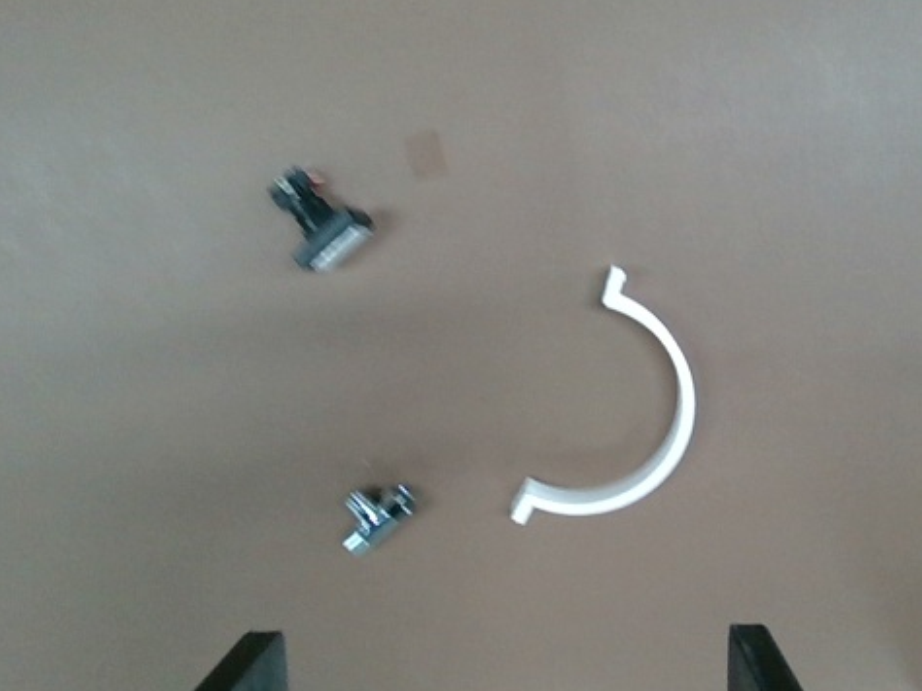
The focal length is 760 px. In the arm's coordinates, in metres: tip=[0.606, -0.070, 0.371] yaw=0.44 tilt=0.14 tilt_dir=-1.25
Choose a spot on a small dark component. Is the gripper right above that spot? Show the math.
Small dark component: at (333, 234)
Spot straight below the gripper: (552, 331)
Offset right in the image ≈ -0.142 m
Offset up in the image ≈ 0.070 m
Image right, in the arm's axes = (cos(yaw), sin(yaw)) = (cos(0.44), sin(0.44)) = (0.905, 0.426)
Image up, in the arm's axes = (-sin(yaw), cos(yaw)) = (-0.426, 0.905)
Move = offset right * image right + offset up * image up = -0.142 * (0.905, 0.426) + 0.070 * (-0.426, 0.905) = (-0.158, 0.003) m
Goal = tip + move = (0.606, -0.070) + (-0.158, 0.003) = (0.448, -0.067) m
Distance to move = sqrt((-0.158)^2 + 0.003^2) = 0.158 m
Lined up (within 0.02 m)? 0.158 >= 0.02, so no
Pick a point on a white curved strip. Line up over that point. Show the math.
White curved strip: at (537, 497)
Spot straight below the gripper: (552, 331)
Offset right in the image ≈ -0.012 m
Offset up in the image ≈ -0.118 m
Image right, in the arm's axes = (cos(yaw), sin(yaw)) = (cos(0.44), sin(0.44)) = (0.905, 0.426)
Image up, in the arm's axes = (-sin(yaw), cos(yaw)) = (-0.426, 0.905)
Move = offset right * image right + offset up * image up = -0.012 * (0.905, 0.426) + (-0.118) * (-0.426, 0.905) = (0.039, -0.112) m
Goal = tip + move = (0.606, -0.070) + (0.039, -0.112) = (0.645, -0.182) m
Distance to move = sqrt(0.039^2 + (-0.112)^2) = 0.119 m
Lined up to begin with (within 0.02 m)? 0.119 >= 0.02, so no
